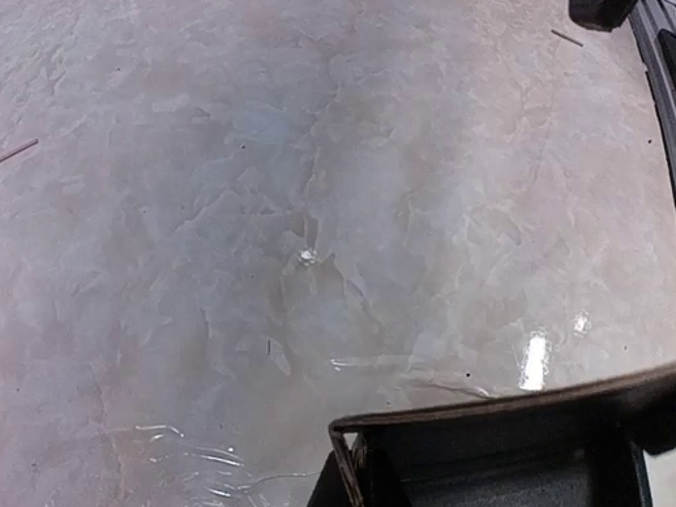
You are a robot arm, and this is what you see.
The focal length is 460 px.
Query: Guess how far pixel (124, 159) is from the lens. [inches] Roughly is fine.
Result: Maybe 10in.
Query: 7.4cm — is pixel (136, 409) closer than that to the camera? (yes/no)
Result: no
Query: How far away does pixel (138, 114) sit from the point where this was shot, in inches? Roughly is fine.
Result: I'd estimate 10in.
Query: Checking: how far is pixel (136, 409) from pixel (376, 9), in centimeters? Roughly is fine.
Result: Somewhere around 32cm.
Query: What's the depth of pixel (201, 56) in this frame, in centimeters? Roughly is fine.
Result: Approximately 29cm.
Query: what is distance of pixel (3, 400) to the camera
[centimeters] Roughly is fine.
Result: Estimated at 17cm.
